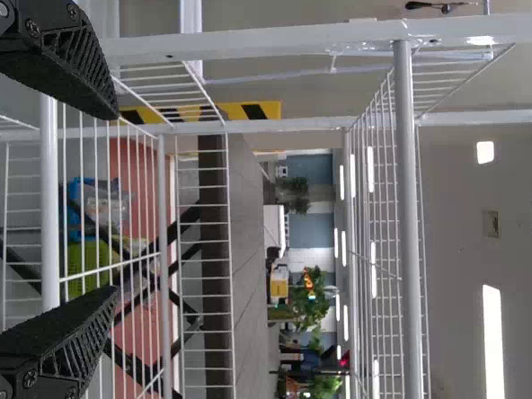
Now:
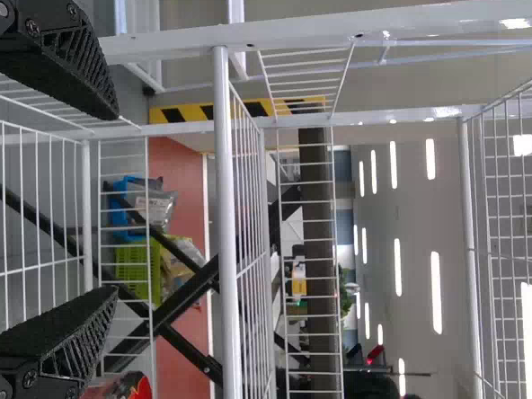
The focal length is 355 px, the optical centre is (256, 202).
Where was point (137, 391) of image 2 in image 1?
hidden
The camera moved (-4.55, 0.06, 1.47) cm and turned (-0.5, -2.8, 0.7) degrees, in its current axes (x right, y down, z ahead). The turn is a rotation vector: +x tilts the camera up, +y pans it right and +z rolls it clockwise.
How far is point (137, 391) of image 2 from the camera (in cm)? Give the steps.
In image 1: hidden, so can't triangulate
Depth ≈ 44.5 cm
